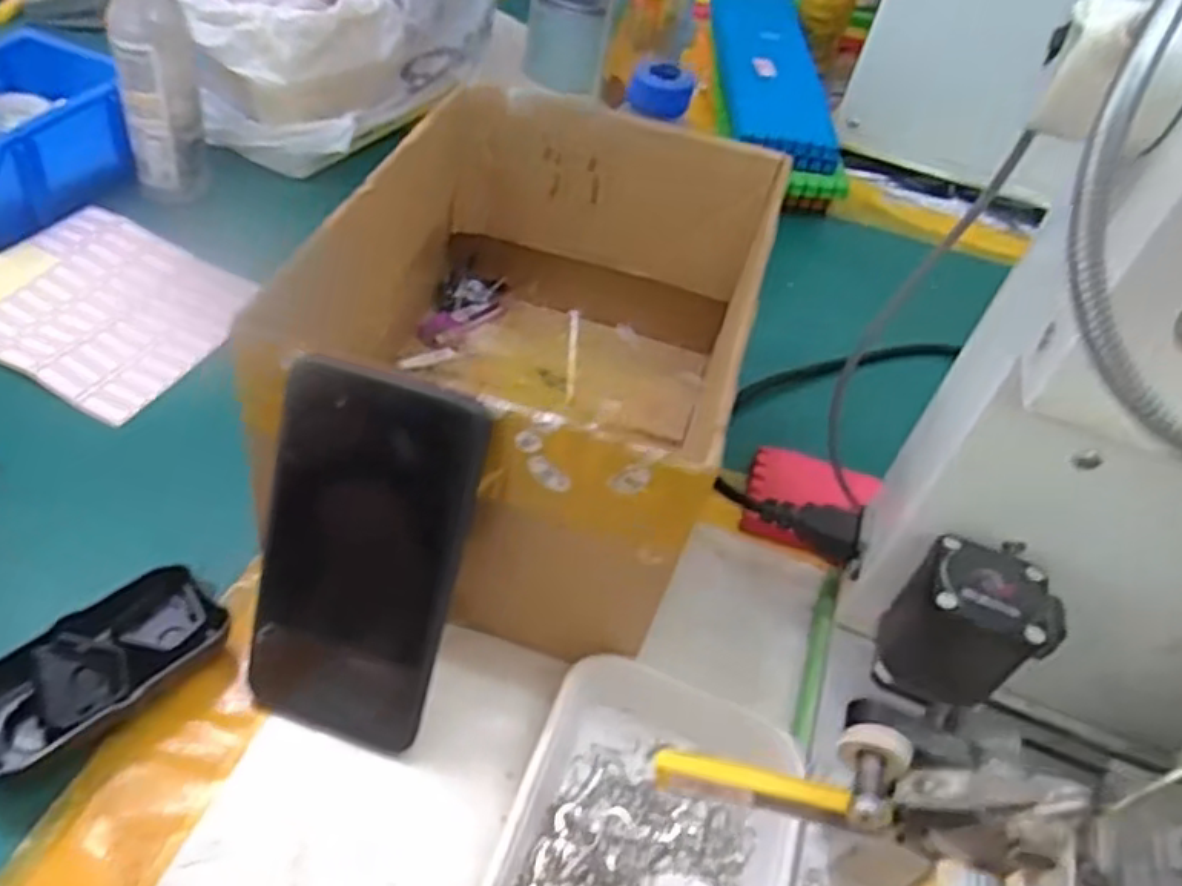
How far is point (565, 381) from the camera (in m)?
0.389
